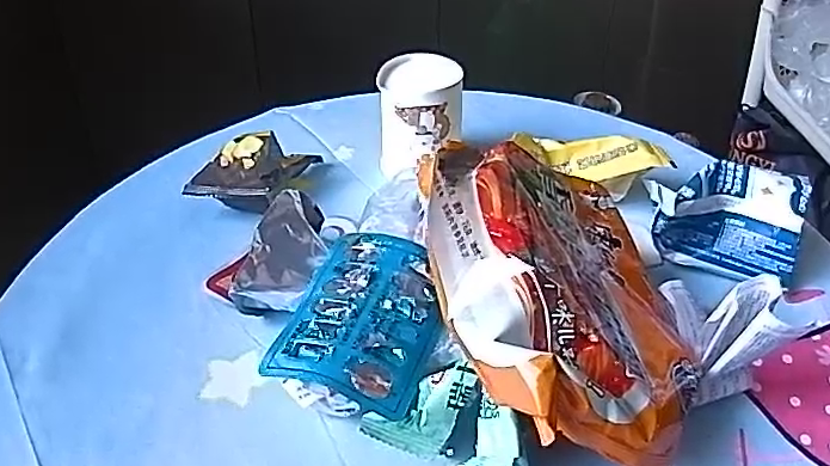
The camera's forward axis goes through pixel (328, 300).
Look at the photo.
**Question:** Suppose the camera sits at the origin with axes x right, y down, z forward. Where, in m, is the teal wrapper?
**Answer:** [0.015, 0.010, 0.321]

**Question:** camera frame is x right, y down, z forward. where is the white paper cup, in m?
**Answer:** [0.064, -0.113, 0.422]

